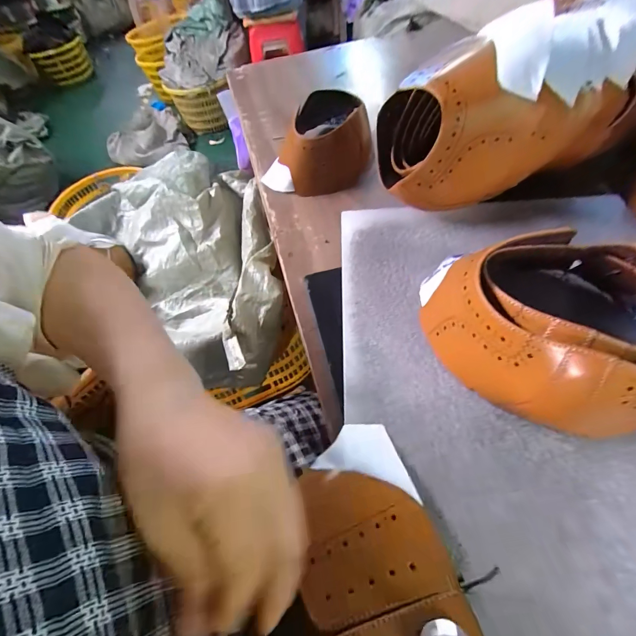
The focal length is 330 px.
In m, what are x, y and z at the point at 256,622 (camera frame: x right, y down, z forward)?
(-0.029, 0.143, 0.162)

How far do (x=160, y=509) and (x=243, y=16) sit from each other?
7.392 feet

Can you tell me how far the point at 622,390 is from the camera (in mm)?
185

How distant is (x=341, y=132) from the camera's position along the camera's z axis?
42.7 centimetres

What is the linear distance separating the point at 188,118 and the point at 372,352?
2.354 m

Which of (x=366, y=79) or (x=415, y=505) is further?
(x=366, y=79)

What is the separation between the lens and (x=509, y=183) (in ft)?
1.055

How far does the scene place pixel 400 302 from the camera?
0.314 m

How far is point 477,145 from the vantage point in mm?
284

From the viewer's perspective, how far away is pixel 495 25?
0.943ft

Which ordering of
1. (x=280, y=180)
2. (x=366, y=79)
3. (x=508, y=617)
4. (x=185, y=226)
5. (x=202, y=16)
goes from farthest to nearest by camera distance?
(x=202, y=16), (x=366, y=79), (x=185, y=226), (x=280, y=180), (x=508, y=617)

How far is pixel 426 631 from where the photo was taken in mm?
180

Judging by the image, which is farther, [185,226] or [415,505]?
[185,226]

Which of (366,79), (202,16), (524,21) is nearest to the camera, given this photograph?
(524,21)

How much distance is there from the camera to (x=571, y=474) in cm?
22.7

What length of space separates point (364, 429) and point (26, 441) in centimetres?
19.7

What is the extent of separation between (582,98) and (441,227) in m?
0.155

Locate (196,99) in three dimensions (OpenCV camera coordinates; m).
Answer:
(-0.737, -1.322, 1.932)

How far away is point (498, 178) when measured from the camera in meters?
0.307

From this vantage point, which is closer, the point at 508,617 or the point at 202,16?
the point at 508,617

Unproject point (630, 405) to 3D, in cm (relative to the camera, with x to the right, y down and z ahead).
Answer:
(17.2, 4.8, 19.2)

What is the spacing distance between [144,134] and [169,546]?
2672 mm

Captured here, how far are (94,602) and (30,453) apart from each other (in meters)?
0.068
